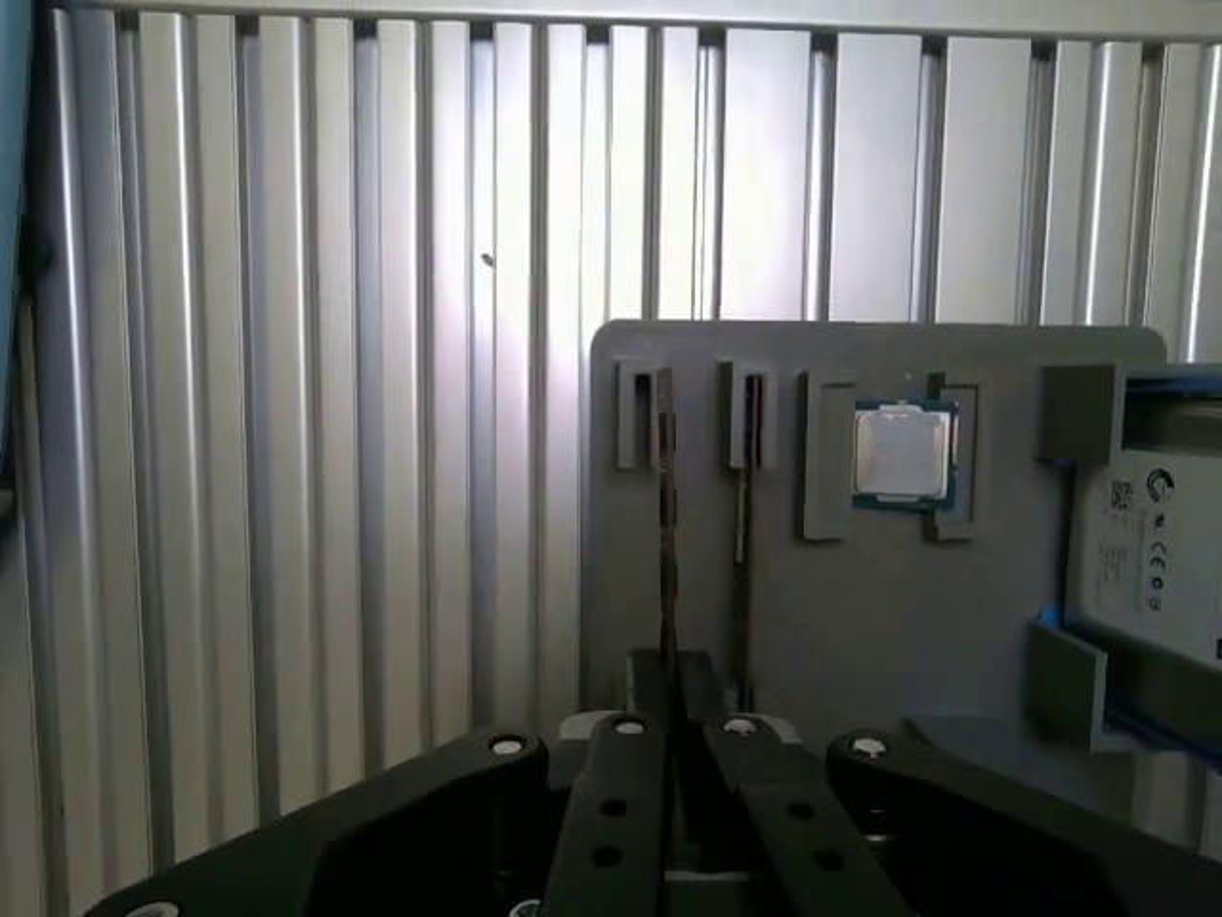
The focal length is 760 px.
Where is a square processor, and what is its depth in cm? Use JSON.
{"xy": [902, 438], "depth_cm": 25.7}
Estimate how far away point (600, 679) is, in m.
0.27
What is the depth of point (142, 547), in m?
0.27
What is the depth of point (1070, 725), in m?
0.25
